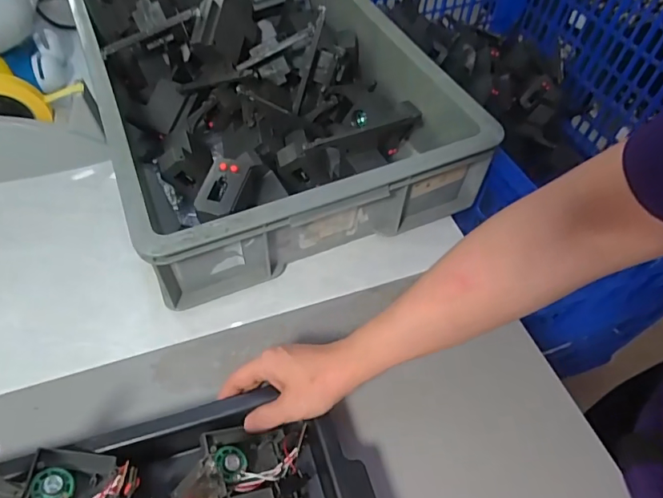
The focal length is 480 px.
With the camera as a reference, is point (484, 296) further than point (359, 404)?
No

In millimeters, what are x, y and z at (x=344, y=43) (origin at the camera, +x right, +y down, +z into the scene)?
(18, -310, 727)

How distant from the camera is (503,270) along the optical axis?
0.34 meters

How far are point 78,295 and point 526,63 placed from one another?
3.788 feet

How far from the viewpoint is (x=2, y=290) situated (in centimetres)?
52.9

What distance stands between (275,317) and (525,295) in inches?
10.73

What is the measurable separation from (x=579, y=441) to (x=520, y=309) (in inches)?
6.87

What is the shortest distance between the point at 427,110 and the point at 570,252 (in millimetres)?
340

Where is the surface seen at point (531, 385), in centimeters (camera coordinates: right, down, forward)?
(18.1, 12.5, 45.7)

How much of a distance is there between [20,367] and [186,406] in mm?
189

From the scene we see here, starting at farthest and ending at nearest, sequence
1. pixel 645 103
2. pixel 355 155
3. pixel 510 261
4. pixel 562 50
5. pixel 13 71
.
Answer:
pixel 562 50, pixel 645 103, pixel 13 71, pixel 355 155, pixel 510 261

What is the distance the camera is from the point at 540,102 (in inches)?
43.69

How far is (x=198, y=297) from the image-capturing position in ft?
1.73

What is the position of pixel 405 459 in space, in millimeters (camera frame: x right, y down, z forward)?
(67, 196, 456)

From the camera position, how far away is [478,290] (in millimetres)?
352

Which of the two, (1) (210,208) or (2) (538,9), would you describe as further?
(2) (538,9)

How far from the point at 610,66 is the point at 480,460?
100.3 cm

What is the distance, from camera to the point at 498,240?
34.6 centimetres

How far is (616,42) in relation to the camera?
1.08m

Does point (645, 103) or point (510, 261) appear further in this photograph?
point (645, 103)

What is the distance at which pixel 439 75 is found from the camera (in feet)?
1.97

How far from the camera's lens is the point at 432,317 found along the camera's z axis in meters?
0.37

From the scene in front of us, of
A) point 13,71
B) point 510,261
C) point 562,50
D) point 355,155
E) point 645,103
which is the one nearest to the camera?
point 510,261
